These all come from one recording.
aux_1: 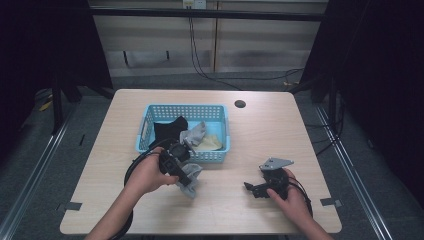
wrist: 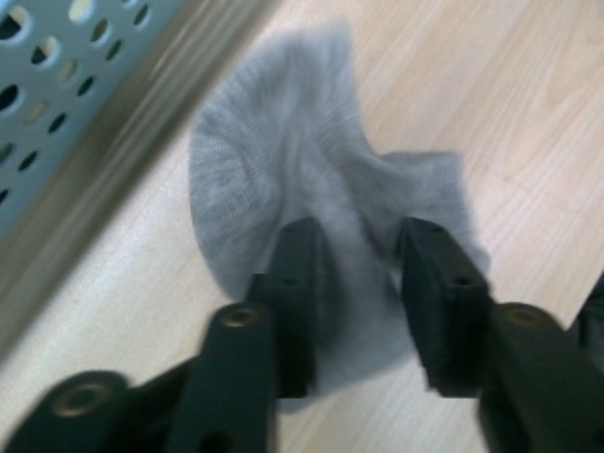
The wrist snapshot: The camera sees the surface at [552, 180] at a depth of 7.4 in.
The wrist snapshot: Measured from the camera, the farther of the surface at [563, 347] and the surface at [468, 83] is the surface at [468, 83].
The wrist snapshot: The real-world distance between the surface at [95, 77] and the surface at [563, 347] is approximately 5.9 in.
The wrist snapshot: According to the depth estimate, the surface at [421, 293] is 3.5 in from the camera.
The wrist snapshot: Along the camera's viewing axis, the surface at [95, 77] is 5.4 in out.
